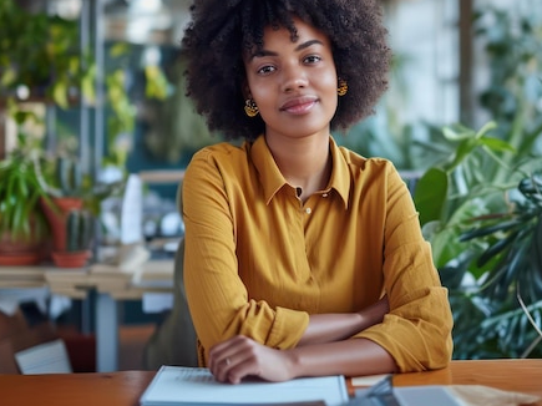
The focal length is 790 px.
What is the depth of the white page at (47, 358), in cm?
263.7
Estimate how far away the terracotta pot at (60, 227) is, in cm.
272.1
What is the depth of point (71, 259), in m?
2.71
